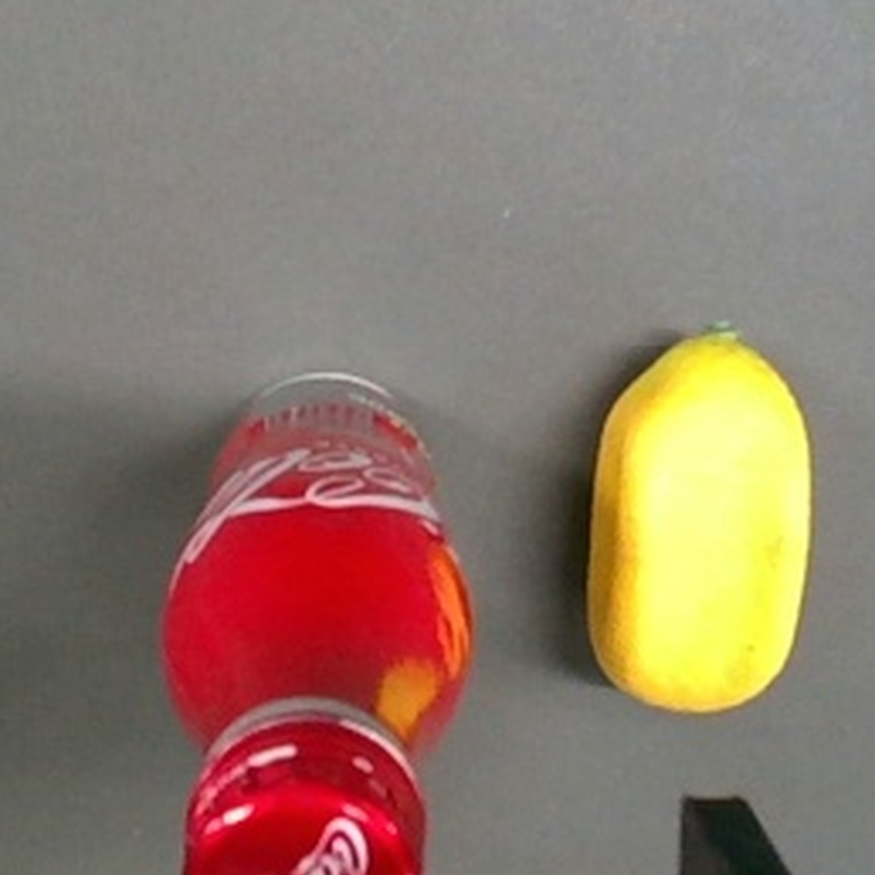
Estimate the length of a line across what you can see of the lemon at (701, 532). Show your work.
Actual span ≈ 8.3 cm
Opposite edges: (693, 710), (710, 334)
Apparent span = sqrt((710 - 693)^2 + (710 - 334)^2) = 376 px
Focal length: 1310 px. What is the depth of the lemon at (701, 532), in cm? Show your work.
Depth = focal length * actual span / apparent span = 1310 * 8.3 / 376 = 28.9 cm
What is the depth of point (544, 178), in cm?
31.0
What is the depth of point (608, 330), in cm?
31.6
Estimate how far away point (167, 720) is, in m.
0.330
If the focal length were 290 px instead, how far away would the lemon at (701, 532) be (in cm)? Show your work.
Depth = focal length * actual span / apparent span = 290 * 8.3 / 376 = 6.4 cm
